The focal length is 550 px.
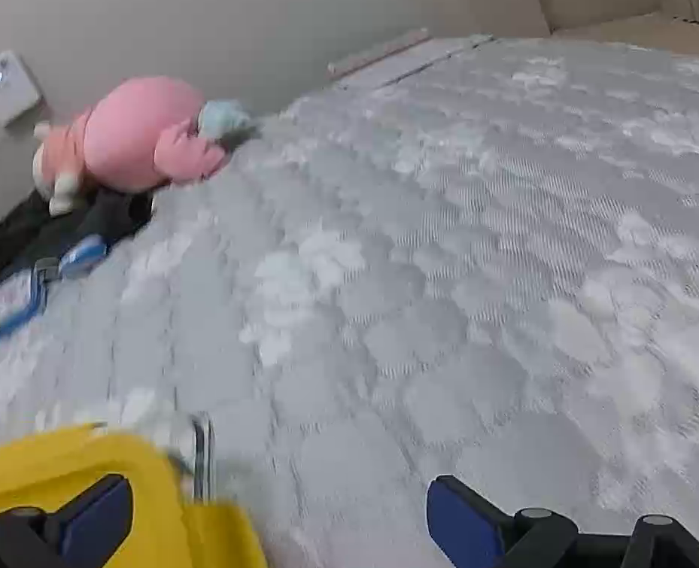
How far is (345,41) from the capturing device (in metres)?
1.345

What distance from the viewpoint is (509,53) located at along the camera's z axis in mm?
930

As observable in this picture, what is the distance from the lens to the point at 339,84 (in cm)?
119.7

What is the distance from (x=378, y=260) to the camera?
1.573 feet

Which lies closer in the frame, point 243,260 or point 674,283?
point 674,283

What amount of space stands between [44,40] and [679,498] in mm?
1446

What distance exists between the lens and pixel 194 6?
1216 mm

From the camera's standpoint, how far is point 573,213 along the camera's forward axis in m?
0.427

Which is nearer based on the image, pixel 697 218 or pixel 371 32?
pixel 697 218

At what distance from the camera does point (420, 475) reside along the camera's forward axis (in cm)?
27.5

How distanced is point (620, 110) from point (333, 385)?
46.0cm

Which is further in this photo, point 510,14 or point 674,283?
point 510,14

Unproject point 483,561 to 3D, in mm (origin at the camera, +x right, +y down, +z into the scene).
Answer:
(27, 52, 97)

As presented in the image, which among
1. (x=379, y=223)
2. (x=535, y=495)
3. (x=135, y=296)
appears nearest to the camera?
(x=535, y=495)

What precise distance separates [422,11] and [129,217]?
0.976m

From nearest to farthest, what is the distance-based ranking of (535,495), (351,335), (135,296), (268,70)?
(535,495)
(351,335)
(135,296)
(268,70)

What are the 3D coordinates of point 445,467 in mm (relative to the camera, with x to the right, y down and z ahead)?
(51, 92, 274)

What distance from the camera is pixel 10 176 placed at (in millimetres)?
1218

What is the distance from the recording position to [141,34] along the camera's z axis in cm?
120.4

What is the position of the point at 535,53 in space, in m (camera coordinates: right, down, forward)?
(0.326, -0.400, 0.879)

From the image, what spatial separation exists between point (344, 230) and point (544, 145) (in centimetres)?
22.9

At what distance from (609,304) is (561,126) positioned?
12.69 inches

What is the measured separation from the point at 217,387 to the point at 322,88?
99.0 cm
